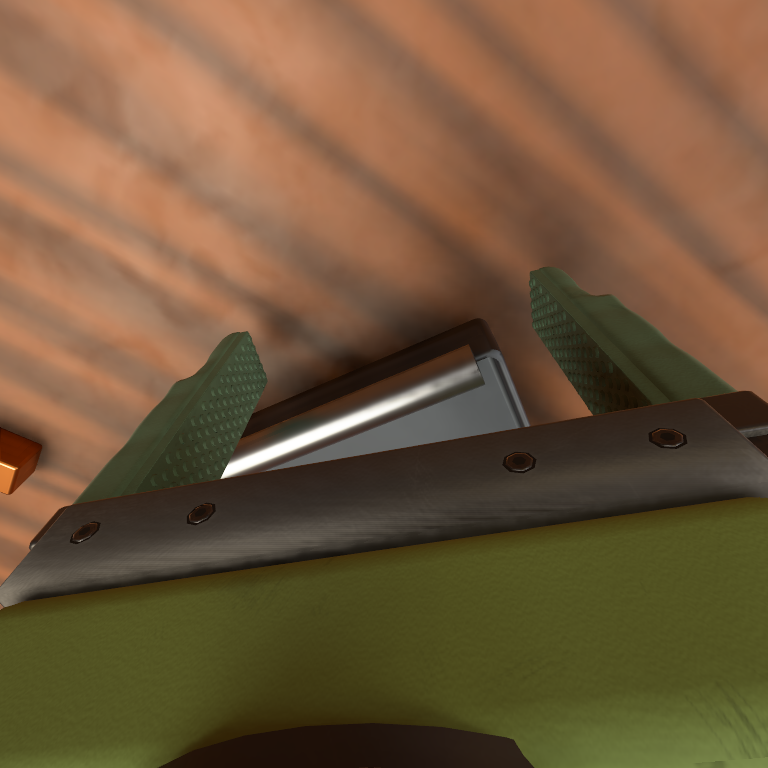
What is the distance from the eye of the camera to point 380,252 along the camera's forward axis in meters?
0.191

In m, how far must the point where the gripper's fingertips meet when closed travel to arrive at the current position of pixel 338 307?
0.031

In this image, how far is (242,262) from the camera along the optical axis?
0.193 metres

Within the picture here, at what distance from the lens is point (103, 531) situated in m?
0.076

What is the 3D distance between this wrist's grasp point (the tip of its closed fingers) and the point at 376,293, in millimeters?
23

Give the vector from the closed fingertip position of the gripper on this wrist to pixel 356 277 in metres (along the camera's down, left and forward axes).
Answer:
(-0.023, 0.014, 0.011)

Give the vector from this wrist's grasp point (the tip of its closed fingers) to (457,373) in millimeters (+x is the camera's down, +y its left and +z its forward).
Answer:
(18, -24, -21)

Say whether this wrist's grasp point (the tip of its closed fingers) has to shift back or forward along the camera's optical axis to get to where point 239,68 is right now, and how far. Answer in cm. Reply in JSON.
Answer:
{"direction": "back", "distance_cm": 2.5}

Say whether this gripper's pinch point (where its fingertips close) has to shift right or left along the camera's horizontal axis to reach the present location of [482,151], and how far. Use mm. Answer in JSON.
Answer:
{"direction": "right", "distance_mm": 34}

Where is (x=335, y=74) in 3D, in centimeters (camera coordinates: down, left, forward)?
(-10.7, 1.7, 16.0)

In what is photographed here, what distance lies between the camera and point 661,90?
0.530 ft

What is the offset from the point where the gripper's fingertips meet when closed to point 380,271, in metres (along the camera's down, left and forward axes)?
(-0.026, 0.004, 0.010)

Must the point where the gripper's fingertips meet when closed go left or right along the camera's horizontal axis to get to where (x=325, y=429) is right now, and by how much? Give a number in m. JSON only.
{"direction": "left", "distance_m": 0.025}

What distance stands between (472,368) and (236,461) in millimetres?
99

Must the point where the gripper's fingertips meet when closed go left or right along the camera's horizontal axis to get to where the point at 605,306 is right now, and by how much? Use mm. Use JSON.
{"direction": "right", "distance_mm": 60}

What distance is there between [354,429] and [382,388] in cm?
1.9

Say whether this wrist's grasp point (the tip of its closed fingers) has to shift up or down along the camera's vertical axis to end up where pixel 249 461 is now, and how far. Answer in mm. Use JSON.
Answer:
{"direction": "down", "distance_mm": 52}

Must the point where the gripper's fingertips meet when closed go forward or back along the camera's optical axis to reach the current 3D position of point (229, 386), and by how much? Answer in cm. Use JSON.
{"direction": "back", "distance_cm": 2.5}

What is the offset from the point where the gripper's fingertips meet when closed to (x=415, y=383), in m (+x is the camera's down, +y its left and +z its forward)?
(0.022, -0.009, -0.018)
